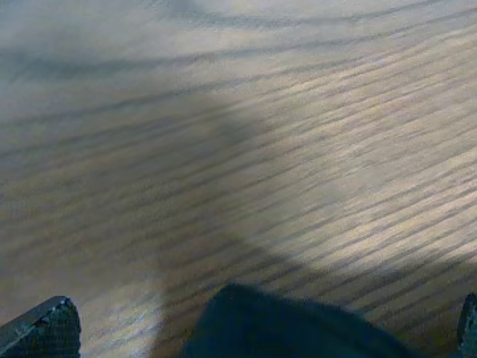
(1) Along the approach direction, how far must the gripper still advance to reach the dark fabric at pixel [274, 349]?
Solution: 42 millimetres
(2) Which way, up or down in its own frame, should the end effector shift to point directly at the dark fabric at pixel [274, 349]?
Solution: down
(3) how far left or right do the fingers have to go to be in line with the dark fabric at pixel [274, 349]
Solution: 6 millimetres right
